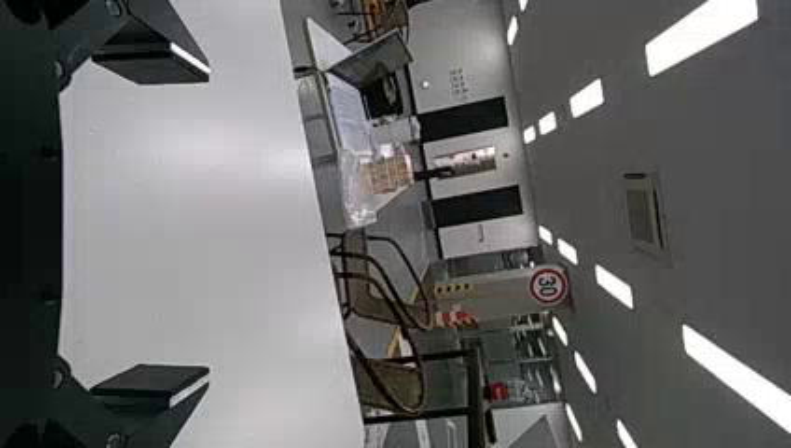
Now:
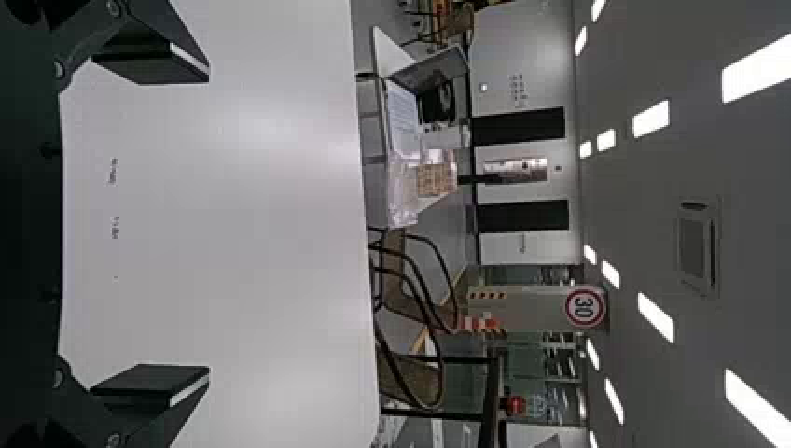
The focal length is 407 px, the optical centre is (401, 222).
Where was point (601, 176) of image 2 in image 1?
[547, 157]
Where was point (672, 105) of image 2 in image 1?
[604, 83]
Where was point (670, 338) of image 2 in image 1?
[629, 304]
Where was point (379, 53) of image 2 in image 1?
[316, 46]
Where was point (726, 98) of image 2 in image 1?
[652, 71]
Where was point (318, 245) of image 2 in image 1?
[270, 251]
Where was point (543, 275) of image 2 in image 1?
[504, 261]
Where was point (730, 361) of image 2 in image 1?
[685, 315]
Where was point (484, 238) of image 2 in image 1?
[443, 232]
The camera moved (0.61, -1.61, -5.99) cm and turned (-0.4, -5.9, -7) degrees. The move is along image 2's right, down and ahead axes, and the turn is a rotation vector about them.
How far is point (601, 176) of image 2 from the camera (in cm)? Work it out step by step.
Match in image 1: (547, 157)
Lens distortion: small
Without the rotation = (547, 157) rotated by (0.4, 5.9, 7) degrees = (604, 173)
Disparity in x = 604 - 601 = 3 px, too small to triangulate
Depth by eye ≈ 760.0 cm
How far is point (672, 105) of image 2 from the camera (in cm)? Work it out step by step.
Match in image 1: (604, 83)
Lens distortion: small
Without the rotation = (604, 83) rotated by (0.4, 5.9, 7) degrees = (677, 101)
Disparity in x = 677 - 672 = 5 px, too small to triangulate
Depth by eye ≈ 425.7 cm
